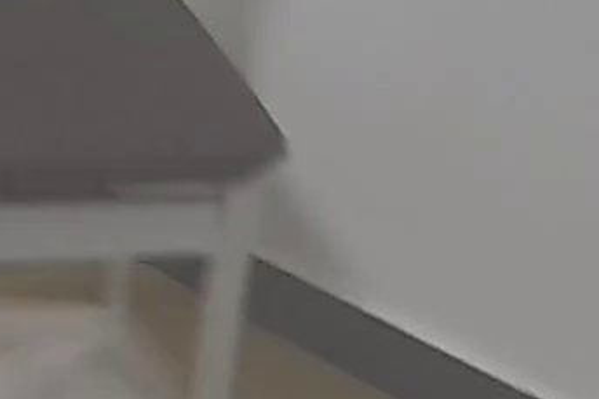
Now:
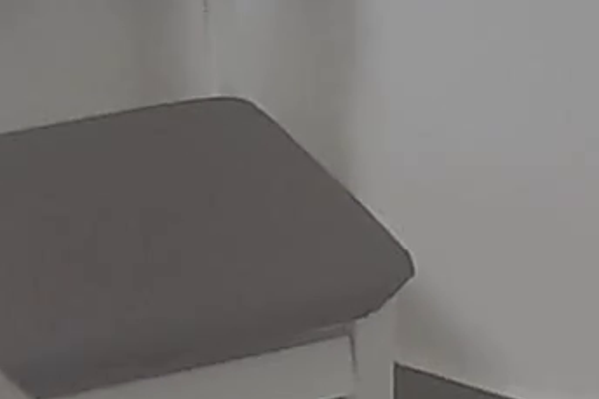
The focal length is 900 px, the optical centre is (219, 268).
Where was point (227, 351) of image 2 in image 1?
[105, 188]
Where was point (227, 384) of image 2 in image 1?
[100, 220]
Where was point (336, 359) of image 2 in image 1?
[205, 221]
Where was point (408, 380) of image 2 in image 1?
[260, 269]
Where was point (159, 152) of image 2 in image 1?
[74, 13]
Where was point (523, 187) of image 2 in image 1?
[399, 113]
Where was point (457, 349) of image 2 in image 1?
[311, 248]
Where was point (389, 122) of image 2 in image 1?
[289, 32]
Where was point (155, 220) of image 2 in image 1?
[61, 69]
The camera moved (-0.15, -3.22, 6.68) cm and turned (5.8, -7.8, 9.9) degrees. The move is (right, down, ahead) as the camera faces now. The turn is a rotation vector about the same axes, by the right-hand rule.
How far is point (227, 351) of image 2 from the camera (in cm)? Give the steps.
Match in image 1: (105, 188)
Lens distortion: small
Without the rotation = (105, 188) rotated by (-5.8, 7.8, -9.9) degrees = (224, 289)
Disparity in y = 289 − 351 = -62 px
Pixels from centre = 289 − 268 = 21 px
Depth = (focal length × move down − pixels from centre × move ahead) / disparity = (900 × (-3.22) − 21 × 6.68) / (-62) = (-2898 − 140.28) / (-62) = -3038.28 / (-62) = 49.0 cm
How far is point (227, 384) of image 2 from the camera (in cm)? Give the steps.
Match in image 1: (100, 220)
Lens distortion: small
Without the rotation = (100, 220) rotated by (-5.8, 7.8, -9.9) degrees = (224, 321)
Disparity in y = 321 − 384 = -63 px
Pixels from centre = 321 − 268 = 53 px
Depth = (focal length × move down − pixels from centre × move ahead) / disparity = (900 × (-3.22) − 53 × 6.68) / (-63) = (-2898 − 354.04) / (-63) = -3252.04 / (-63) = 51.6 cm
